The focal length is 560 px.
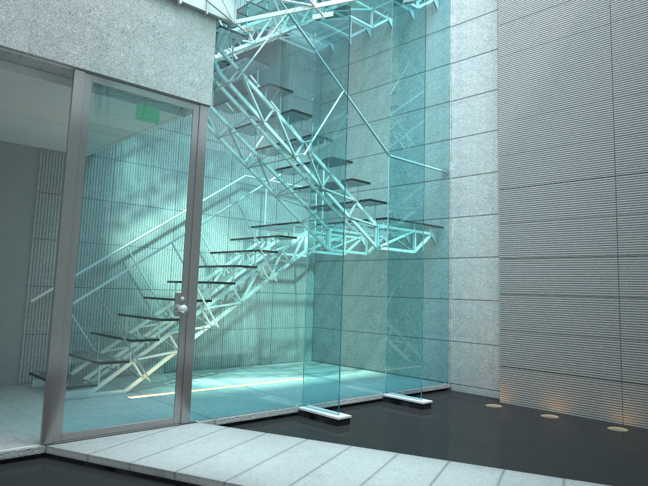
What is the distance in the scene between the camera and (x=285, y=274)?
13.5ft

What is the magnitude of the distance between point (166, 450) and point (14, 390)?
2.20m

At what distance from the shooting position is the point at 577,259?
449 centimetres

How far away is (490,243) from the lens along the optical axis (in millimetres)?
5270

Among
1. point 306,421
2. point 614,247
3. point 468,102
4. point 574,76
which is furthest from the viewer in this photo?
point 468,102

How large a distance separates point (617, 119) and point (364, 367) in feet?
9.20

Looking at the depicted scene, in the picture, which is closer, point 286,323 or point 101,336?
point 101,336

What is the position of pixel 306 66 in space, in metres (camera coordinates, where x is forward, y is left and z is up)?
(4.40, 0.14, 1.24)

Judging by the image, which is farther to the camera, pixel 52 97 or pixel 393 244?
pixel 393 244

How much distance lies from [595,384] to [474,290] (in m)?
1.36

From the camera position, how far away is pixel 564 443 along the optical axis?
353cm

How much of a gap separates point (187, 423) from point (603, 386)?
120 inches

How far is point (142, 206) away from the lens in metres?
3.39

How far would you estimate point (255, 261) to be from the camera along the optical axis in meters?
3.94

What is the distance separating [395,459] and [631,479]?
1.21 m

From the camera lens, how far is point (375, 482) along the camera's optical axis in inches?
98.8

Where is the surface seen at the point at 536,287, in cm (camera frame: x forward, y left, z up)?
(471, -179, -54)

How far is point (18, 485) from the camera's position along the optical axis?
2504mm

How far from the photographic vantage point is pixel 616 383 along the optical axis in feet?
13.7

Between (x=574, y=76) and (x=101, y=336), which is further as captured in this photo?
(x=574, y=76)

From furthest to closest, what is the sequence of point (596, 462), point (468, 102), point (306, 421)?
point (468, 102)
point (306, 421)
point (596, 462)

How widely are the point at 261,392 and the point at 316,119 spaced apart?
2.07 meters

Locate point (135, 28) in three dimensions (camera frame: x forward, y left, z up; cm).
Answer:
(340, 115, 119)
